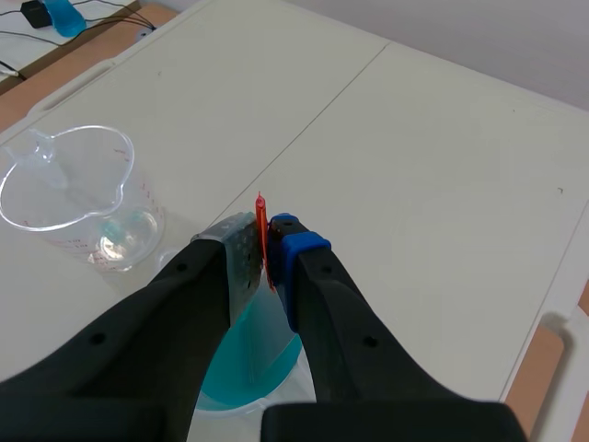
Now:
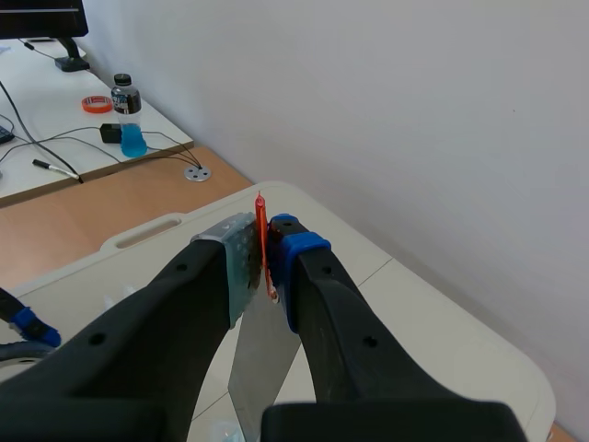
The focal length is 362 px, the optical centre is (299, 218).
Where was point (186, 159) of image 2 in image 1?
[135, 21]
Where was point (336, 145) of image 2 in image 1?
out of view
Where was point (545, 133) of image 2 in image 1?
out of view
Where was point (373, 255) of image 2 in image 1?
[365, 44]
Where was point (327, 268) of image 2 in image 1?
on the gripper
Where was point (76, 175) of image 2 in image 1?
[15, 72]
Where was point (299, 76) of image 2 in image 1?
out of view
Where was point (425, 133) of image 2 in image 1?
out of view
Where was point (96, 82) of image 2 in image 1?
out of view
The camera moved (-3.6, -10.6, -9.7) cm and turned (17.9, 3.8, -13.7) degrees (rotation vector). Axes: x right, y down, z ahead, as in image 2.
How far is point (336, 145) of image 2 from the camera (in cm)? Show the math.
In image 1: out of view, so can't triangulate
Depth ≈ 75.6 cm
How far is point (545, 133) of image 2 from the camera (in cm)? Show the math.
In image 1: out of view, so can't triangulate
Depth ≈ 48.6 cm
